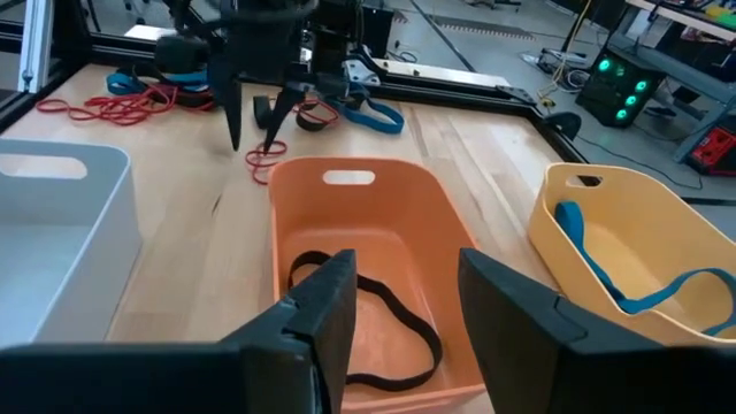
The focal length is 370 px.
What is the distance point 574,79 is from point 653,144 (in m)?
1.022

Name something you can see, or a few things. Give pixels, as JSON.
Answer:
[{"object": "black band", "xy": [398, 316]}, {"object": "blue band", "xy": [635, 303]}]

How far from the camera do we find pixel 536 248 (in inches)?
15.63

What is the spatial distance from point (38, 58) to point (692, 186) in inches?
129.71

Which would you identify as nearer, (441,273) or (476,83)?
(441,273)

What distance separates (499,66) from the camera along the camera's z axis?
3532 millimetres

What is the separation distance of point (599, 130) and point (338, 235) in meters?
3.277

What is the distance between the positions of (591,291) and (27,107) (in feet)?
2.065

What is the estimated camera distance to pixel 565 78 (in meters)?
3.634

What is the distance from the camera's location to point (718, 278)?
33.4 centimetres

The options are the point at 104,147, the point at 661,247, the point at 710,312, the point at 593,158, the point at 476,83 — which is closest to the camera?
the point at 104,147

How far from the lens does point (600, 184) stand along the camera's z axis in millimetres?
412

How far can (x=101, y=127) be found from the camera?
42.8 centimetres

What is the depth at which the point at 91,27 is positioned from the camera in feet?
1.767

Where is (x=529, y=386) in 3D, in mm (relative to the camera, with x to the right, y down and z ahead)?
(30, 33, 67)

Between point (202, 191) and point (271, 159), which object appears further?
point (271, 159)

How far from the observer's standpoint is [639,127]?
3.187m

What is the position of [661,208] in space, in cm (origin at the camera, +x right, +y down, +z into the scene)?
(30.9, 0.3, 38.9)
